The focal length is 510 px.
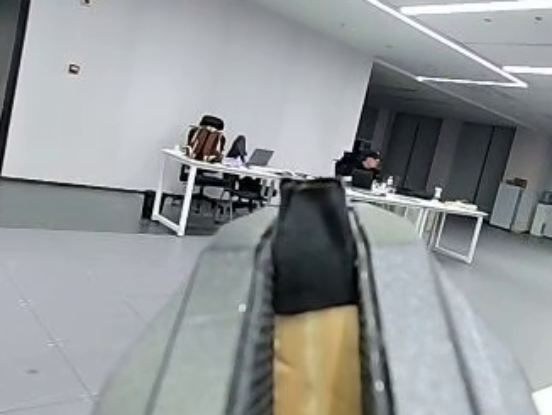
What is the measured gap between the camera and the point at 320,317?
0.080 metres

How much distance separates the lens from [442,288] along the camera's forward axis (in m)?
0.066

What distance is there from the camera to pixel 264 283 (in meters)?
0.075

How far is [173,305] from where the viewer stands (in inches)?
2.75

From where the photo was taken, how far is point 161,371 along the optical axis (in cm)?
6.1
